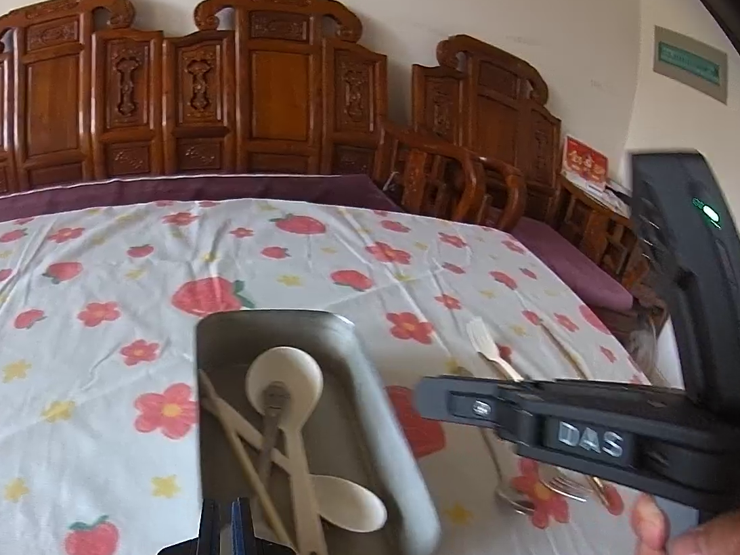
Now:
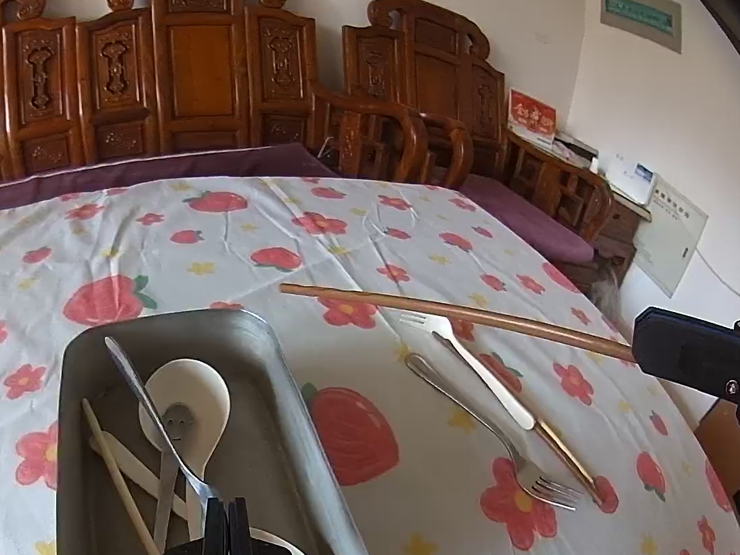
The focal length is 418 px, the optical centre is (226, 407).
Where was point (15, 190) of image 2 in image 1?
[99, 189]
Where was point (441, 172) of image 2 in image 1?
[496, 214]
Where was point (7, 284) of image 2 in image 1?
[115, 272]
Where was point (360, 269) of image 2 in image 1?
[421, 295]
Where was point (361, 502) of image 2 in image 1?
hidden
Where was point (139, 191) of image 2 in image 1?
[230, 207]
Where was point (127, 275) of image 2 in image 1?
[226, 278]
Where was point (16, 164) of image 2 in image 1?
[98, 165]
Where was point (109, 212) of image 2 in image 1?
[204, 221]
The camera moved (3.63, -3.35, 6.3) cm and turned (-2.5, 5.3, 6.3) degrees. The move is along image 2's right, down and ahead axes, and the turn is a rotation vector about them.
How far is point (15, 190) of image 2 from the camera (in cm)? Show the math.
In image 1: (99, 189)
Lens distortion: too large to triangulate
Estimated depth ≈ 88.0 cm
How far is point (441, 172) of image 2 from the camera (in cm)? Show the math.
In image 1: (496, 214)
Lens distortion: too large to triangulate
Estimated depth ≈ 75.1 cm
